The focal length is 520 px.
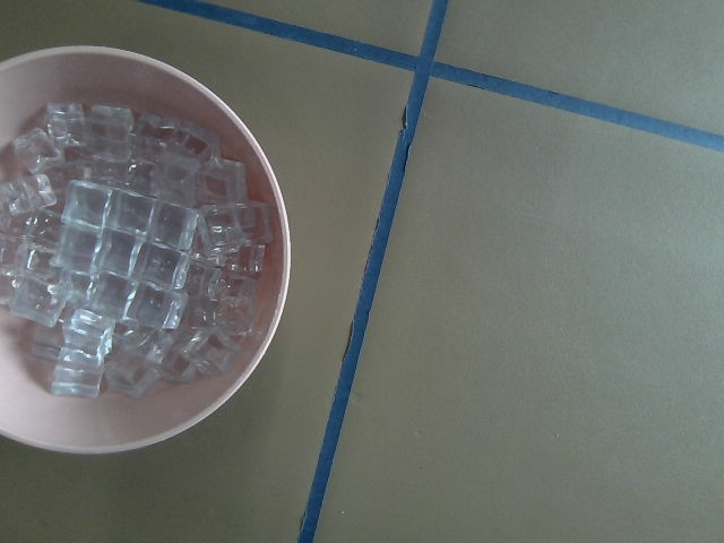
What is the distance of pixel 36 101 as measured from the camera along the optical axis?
285 mm

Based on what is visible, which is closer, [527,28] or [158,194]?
[158,194]

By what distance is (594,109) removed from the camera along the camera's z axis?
0.352 meters

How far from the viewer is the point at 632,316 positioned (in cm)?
35.8

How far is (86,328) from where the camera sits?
0.981 feet

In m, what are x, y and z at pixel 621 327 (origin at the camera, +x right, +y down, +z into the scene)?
(0.177, 0.039, 0.358)

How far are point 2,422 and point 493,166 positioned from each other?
0.319 m

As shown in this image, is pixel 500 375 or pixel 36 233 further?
pixel 500 375

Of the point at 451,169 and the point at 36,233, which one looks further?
the point at 451,169

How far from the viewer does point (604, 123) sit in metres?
0.352

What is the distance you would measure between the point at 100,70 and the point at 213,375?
17.4 centimetres

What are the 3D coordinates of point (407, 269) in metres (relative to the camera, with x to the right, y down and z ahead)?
(0.030, 0.000, 0.354)

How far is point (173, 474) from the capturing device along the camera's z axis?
357mm

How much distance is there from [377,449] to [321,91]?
0.246 meters

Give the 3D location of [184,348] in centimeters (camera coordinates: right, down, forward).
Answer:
(-10.5, 4.7, 30.8)

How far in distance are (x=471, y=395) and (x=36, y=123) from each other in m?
0.316

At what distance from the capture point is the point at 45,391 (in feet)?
0.966

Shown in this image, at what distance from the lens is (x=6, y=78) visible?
260 mm

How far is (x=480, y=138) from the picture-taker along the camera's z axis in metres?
0.352

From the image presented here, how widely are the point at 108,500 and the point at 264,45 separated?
0.326 meters

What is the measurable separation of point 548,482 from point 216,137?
31.4cm
